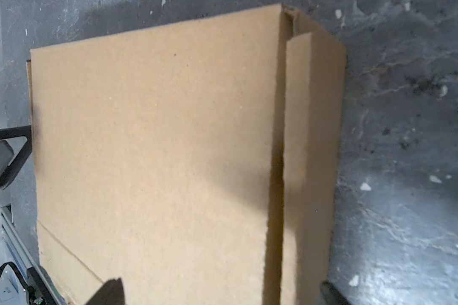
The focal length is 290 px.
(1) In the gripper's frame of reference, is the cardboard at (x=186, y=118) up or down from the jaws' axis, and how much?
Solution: up 1.2 in
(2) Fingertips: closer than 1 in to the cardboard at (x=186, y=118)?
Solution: no
